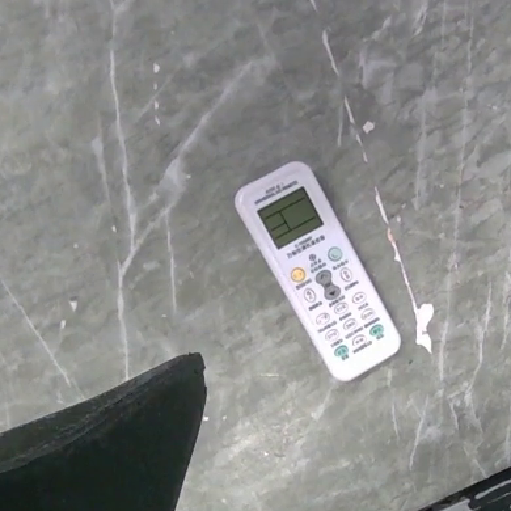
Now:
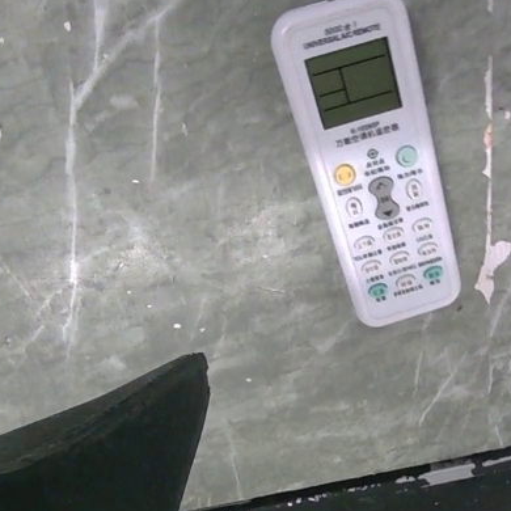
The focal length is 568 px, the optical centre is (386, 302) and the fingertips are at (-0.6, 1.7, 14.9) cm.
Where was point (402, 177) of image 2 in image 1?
[336, 268]
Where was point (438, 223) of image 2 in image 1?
[369, 294]
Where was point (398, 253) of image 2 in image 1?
[348, 320]
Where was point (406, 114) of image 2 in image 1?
[327, 228]
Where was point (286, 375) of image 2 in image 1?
[293, 444]
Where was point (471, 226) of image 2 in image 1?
[398, 297]
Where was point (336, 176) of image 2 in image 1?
[293, 277]
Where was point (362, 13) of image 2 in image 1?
[285, 177]
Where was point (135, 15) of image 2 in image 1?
[153, 213]
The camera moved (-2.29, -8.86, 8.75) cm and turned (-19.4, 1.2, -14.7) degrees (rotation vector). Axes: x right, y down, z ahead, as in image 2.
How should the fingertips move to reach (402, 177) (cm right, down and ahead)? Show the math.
Match in image 1: (336, 268)
Lens distortion: small
With the camera's turn undone = (336, 268) rotated by (19.4, -1.2, 14.7) degrees = (357, 50)
Parallax in y = 50 - 177 = -127 px
Pixels from centre = 50 - 302 = -252 px
Depth = (focal length * move down - pixels from centre * move ahead) / parallax = (568 * (-8.86) - (-252) * 8.75) / (-127) = (-5032.48 - (-2205)) / (-127) = -2827.48 / (-127) = 22.3 cm
Right of the camera = (x - centre x) * depth / focal length = (402 - 386) * 22.3 / 568 = 0.6 cm
Down from the camera = (y - centre y) * depth / focal length = (177 - 302) * 22.3 / 568 = -4.9 cm
From the fingertips = (right, down, depth) - fingertips = (0.6, -4.9, 22.3) - (-0.6, 1.7, 14.9) = (1.2, -6.6, 7.4) cm
Between the fingers? no
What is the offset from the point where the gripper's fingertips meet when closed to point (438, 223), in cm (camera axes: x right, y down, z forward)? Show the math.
Match in image 1: (369, 294)
Lens distortion: small
With the camera's turn undone = (369, 294) rotated by (19.4, -1.2, 14.7) degrees = (384, 89)
Parallax in y = 89 - 223 = -134 px
Pixels from centre = 89 - 302 = -213 px
Depth = (focal length * move down - pixels from centre * move ahead) / parallax = (568 * (-8.86) - (-213) * 8.75) / (-134) = (-5032.48 - (-1863.75)) / (-134) = -3168.73 / (-134) = 23.6 cm
Right of the camera = (x - centre x) * depth / focal length = (438 - 386) * 23.6 / 568 = 2.2 cm
Down from the camera = (y - centre y) * depth / focal length = (223 - 302) * 23.6 / 568 = -3.3 cm
From the fingertips = (right, down, depth) - fingertips = (2.2, -3.3, 23.6) - (-0.6, 1.7, 14.9) = (2.8, -5.0, 8.7) cm
Between the fingers? no
